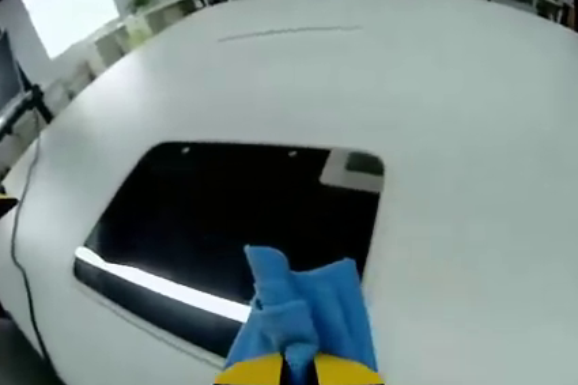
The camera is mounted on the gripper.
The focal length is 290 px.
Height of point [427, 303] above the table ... 0.0 cm.
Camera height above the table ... 14.7 cm.
